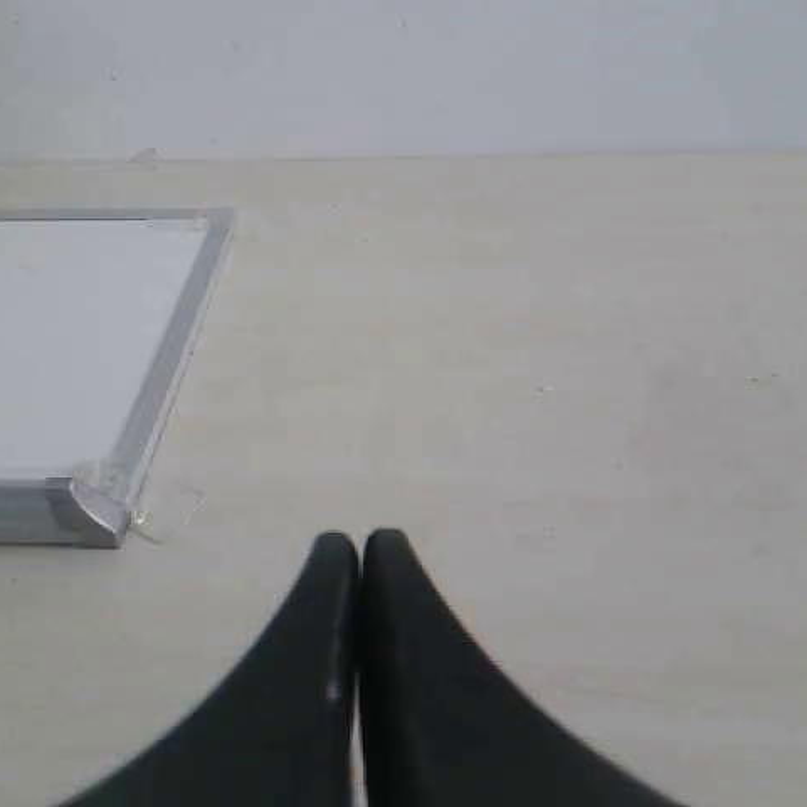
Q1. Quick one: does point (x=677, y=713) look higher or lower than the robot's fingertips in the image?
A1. lower

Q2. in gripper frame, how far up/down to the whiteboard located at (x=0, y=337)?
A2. down: 0.077 metres

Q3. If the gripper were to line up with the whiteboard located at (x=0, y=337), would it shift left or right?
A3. left

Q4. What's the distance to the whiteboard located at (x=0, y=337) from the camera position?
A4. 0.478 metres

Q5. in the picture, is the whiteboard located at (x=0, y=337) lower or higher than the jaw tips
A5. higher

